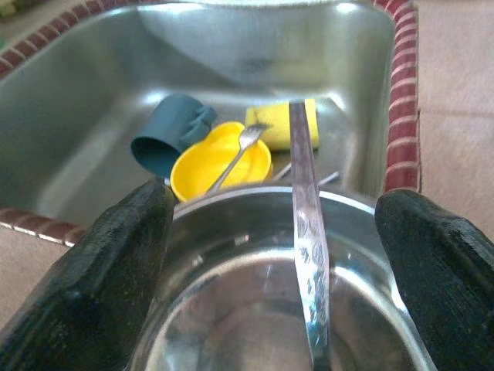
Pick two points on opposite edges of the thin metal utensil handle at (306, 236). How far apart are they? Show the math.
True size ≈ 1.2 cm
Opposite edges: (294, 237), (325, 235)
Size in the image = √((325 − 294)² + (237 − 235)²) = 31 px
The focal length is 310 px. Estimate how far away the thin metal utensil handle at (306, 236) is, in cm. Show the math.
Distance = focal length × true size / size in the image = 310 × 1.2 / 31 = 12.0 cm
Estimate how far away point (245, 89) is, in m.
0.447
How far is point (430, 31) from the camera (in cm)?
24.8
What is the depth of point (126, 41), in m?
0.434
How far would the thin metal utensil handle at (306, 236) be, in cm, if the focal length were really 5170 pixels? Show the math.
Distance = focal length × true size / size in the image = 5170 × 1.2 / 31 = 200.1 cm
